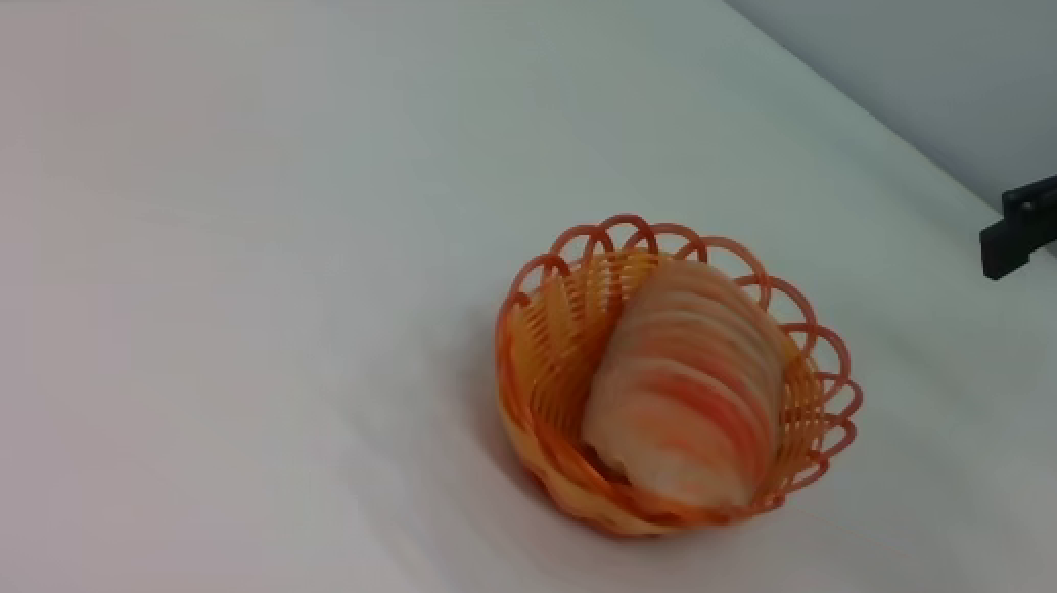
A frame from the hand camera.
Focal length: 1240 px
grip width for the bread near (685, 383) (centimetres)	7.1
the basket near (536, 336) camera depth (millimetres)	460
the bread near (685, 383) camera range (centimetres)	44.0
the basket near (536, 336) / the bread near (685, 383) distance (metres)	0.060
